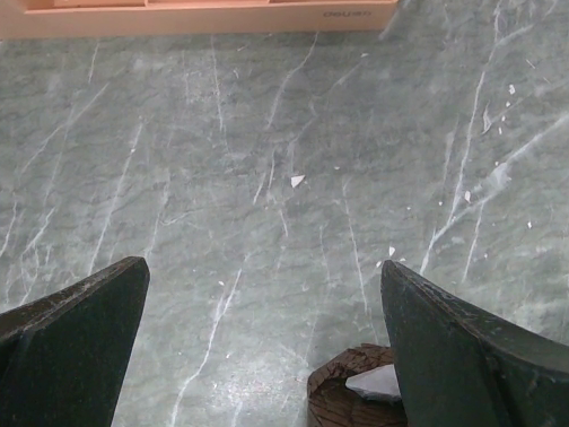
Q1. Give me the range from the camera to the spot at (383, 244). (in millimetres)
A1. 321

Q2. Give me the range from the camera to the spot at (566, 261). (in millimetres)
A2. 317

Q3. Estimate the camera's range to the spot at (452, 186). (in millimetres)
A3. 320

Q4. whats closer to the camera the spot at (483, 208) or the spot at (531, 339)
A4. spot at (531, 339)

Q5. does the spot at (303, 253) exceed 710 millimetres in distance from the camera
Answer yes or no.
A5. no

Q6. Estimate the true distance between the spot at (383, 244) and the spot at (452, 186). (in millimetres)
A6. 65

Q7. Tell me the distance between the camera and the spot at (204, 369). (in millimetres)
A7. 327

